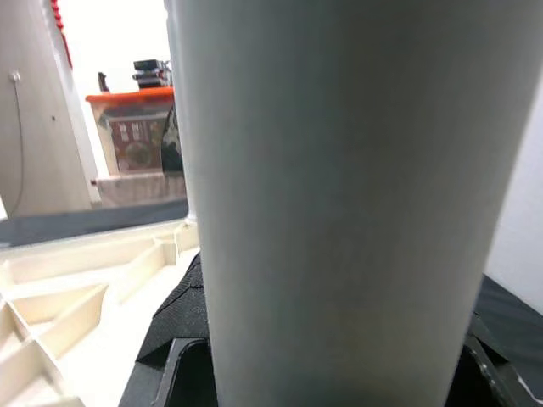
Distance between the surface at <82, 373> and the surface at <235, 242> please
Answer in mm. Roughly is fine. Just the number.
308
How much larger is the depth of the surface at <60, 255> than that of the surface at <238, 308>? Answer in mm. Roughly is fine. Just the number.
394
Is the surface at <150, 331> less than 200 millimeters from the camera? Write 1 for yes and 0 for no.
1
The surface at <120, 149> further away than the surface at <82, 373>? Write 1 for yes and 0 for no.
1
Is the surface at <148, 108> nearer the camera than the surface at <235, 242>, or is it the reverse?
surface at <235, 242>
